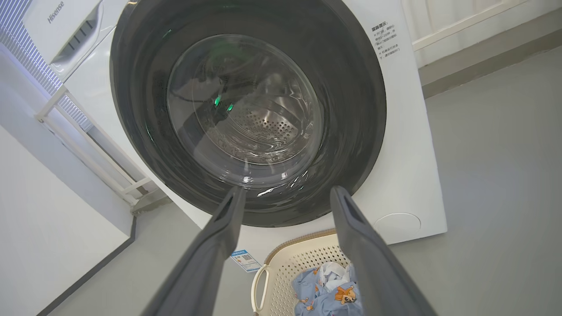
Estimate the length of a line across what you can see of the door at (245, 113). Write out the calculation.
Actual size ≈ 44.8 cm
Edge pixels: (118, 113), (385, 113)
Size in the image = 385 - 118 = 267 px
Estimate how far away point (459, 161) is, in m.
0.628
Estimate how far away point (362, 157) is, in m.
0.363
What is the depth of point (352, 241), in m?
0.082
